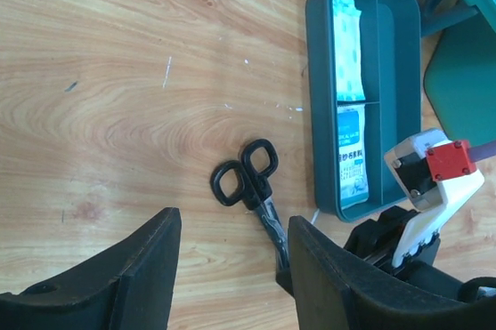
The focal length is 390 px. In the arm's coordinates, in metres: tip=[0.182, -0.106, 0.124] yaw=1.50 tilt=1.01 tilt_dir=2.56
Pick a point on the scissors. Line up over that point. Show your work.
Scissors: at (251, 192)
Going straight down, the gripper lands at: (116, 190)
Gap right in the picture ≈ 0.109 m
Gap up in the picture ≈ -0.005 m
Picture right, in the arm's axes = (cos(yaw), sin(yaw)) = (cos(1.50), sin(1.50)) = (0.071, 0.997)
Picture up, in the arm's axes = (-sin(yaw), cos(yaw)) = (-0.997, 0.071)
Move = gap right × picture right + gap up × picture up = 0.109 × (0.071, 0.997) + (-0.005) × (-0.997, 0.071) = (0.013, 0.108) m
Target = tip + move = (0.182, -0.106) + (0.013, 0.108) = (0.195, 0.002) m
Distance to move = √(0.013² + 0.108²) = 0.109 m
Lined up before moving (within 0.02 m)? 0.109 ≥ 0.02, so no
